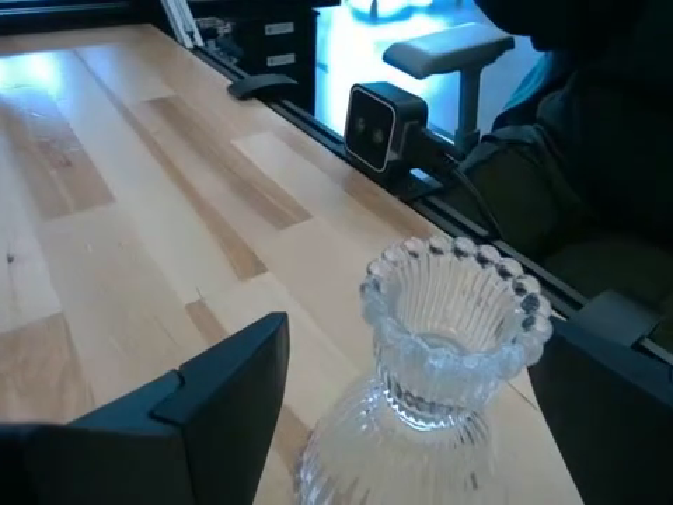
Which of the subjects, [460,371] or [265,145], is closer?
[460,371]

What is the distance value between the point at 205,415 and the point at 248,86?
0.397 meters

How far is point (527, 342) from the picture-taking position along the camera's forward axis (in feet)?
0.269

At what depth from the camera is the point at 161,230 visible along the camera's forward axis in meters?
0.263

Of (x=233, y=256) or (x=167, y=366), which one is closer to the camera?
(x=167, y=366)

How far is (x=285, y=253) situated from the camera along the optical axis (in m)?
0.249

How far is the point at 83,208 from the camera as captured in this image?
0.278 m

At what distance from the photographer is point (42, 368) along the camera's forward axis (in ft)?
0.624

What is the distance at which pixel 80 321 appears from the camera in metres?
0.210

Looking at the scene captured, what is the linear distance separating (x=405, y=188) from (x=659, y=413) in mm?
242

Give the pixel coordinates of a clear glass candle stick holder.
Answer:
[438,368]

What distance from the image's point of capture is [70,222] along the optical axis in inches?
10.50

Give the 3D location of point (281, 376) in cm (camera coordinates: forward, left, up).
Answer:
(10.0, 1.2, -2.7)

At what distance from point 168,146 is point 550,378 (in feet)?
1.045

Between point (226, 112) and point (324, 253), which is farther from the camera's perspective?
point (226, 112)

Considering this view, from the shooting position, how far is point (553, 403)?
0.088 metres

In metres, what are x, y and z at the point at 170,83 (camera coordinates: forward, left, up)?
(0.440, 0.156, 0.159)

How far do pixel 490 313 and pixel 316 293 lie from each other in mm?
137
